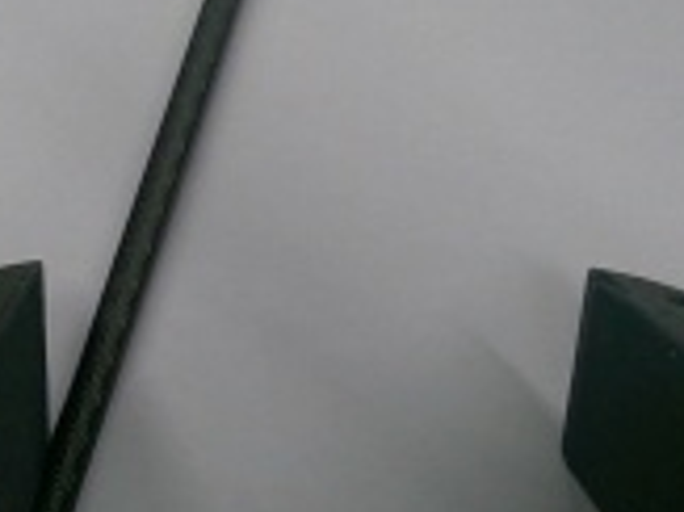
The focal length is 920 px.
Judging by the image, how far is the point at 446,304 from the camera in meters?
0.119

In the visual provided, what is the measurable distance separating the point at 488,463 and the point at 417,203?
0.118 ft

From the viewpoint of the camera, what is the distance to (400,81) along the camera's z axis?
0.131m

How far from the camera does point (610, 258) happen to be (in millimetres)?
124

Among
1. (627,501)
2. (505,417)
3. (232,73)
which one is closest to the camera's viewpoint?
(627,501)

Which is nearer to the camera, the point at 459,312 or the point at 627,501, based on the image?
the point at 627,501

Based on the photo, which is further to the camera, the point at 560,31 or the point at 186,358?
the point at 560,31

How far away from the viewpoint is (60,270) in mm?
113

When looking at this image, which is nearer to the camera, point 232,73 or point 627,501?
point 627,501

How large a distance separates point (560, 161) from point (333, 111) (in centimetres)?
3.1

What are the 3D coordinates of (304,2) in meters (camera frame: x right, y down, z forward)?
(-0.006, -0.037, 0.135)

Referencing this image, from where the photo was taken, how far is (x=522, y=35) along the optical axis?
0.137 meters

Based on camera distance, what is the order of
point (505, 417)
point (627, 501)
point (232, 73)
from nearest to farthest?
point (627, 501), point (505, 417), point (232, 73)

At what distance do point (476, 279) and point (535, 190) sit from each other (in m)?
0.016

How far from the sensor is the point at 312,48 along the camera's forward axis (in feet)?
0.433

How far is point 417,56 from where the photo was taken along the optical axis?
0.438 feet

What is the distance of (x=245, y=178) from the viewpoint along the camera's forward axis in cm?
12.2

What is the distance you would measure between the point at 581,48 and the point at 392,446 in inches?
2.58

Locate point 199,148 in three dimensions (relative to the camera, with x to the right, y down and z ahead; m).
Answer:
(-0.020, -0.015, 0.123)

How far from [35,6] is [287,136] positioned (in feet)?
0.140

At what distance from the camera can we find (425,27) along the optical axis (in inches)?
5.34

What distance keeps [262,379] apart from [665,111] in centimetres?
6.9

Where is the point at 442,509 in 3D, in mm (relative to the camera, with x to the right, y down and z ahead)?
(12, 30, 109)
